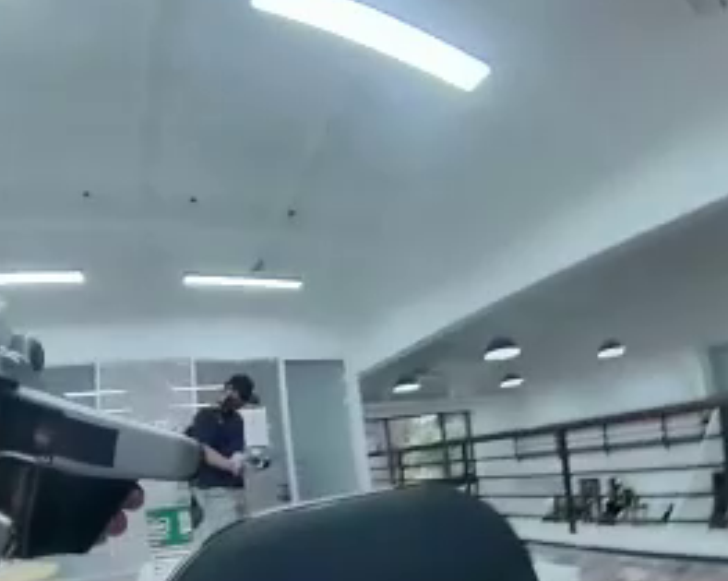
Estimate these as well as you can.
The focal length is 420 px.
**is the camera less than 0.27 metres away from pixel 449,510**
No

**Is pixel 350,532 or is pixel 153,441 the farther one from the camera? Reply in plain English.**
Between pixel 153,441 and pixel 350,532, the one that lies farther from the camera is pixel 350,532.

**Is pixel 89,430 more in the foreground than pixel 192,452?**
Yes

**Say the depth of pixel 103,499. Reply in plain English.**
Pixel 103,499 has a depth from the camera of 0.199 metres.

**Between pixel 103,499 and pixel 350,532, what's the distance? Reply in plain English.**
Between pixel 103,499 and pixel 350,532, the distance is 0.269 metres.

